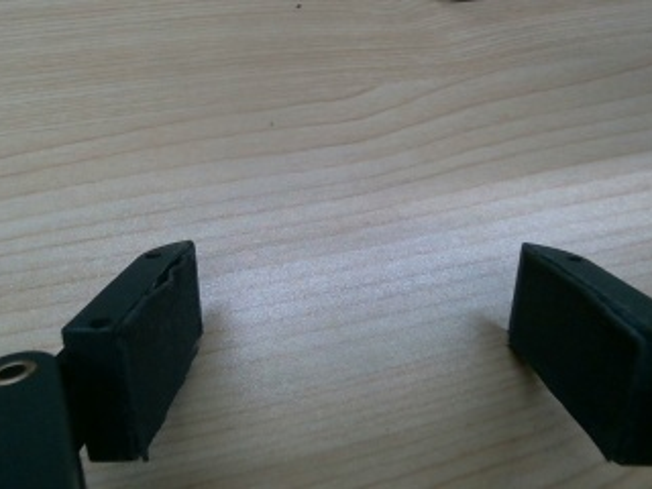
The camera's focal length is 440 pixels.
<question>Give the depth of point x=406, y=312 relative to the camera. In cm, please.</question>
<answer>The distance from the camera to point x=406, y=312 is 10.9 centimetres.</answer>
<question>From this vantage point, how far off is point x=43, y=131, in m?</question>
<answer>The distance from the camera to point x=43, y=131 is 0.134 metres.</answer>
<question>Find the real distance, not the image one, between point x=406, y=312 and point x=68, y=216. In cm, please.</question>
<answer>The direct distance between point x=406, y=312 and point x=68, y=216 works out to 9.5 centimetres.</answer>
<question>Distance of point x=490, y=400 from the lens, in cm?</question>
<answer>Relative to the camera, point x=490, y=400 sits at a depth of 10.0 centimetres.</answer>
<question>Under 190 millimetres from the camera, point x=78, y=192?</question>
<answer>yes</answer>
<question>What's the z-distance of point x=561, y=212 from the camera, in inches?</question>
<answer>In camera coordinates, point x=561, y=212 has a depth of 4.9 inches.</answer>
